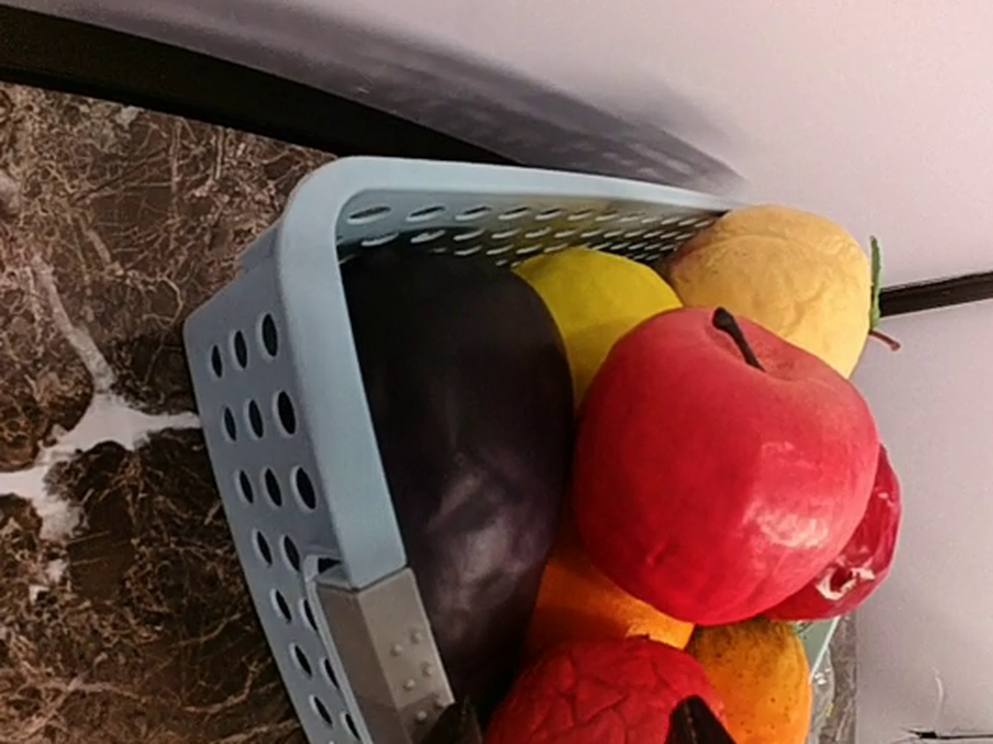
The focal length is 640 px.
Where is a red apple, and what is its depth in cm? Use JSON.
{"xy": [728, 451], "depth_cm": 11.8}
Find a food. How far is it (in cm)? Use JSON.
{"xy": [786, 268], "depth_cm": 18.5}
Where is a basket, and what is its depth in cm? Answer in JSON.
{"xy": [279, 501], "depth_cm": 12.2}
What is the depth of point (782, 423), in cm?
11.9
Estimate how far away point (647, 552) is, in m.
0.128
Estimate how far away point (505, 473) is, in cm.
12.7
